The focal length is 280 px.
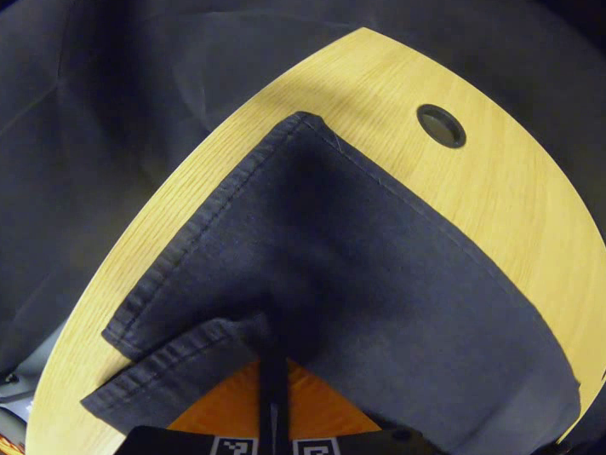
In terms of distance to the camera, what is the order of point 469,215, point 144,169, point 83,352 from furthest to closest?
point 144,169
point 469,215
point 83,352

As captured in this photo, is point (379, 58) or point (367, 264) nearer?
point (367, 264)

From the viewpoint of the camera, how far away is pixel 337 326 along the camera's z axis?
15.5 cm

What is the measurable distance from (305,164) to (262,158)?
0.095 ft

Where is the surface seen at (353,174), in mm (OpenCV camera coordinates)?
(36, -42, 185)

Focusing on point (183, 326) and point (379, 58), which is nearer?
point (183, 326)

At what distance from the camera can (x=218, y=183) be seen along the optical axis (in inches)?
6.55

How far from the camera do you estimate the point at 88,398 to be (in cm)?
10.2

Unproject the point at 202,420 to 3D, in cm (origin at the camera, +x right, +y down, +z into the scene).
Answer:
(-3.4, 7.7, 6.8)

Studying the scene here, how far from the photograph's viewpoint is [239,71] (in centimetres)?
43.6

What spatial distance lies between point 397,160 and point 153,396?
10.00 inches

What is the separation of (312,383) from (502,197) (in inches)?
10.02

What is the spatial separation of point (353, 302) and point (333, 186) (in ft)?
0.28

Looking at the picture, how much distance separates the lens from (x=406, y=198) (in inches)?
7.43

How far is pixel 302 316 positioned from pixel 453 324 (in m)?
0.12

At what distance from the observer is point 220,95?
497 millimetres

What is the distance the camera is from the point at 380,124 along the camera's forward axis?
8.12 inches

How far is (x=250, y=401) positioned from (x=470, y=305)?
0.585 feet

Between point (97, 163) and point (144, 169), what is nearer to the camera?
point (97, 163)

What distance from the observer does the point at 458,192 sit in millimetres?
205

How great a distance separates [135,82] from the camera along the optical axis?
0.38 m

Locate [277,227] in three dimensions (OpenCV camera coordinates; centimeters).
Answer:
(-1.6, 0.0, 16.4)

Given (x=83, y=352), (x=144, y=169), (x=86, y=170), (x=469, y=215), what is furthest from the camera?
(x=144, y=169)
